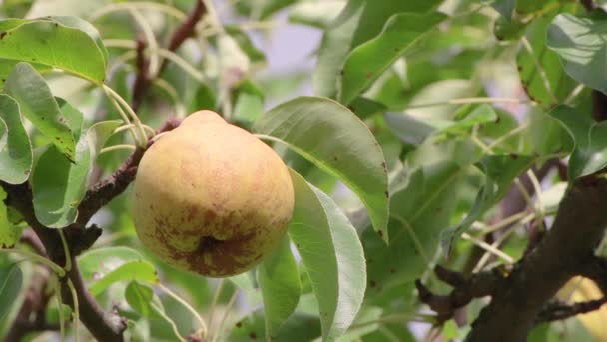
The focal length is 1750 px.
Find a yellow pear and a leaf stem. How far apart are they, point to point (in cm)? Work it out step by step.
Yellow pear: at (211, 197), depth ≈ 68.2 cm
Leaf stem: at (395, 319), depth ≈ 88.3 cm
Difference in the image plane ≈ 10.5 cm
Depth difference = 88.3 − 68.2 = 20.1 cm
Distance = √(difference in the image plane² + depth difference²) = √(10.5² + 20.1²) = 22.7 cm
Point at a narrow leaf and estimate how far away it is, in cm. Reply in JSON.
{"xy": [61, 179], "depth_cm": 72.2}
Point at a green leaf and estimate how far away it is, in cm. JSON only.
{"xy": [333, 147], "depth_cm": 74.9}
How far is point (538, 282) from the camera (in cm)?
83.8
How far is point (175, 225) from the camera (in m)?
0.690
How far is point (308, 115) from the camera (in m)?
0.751
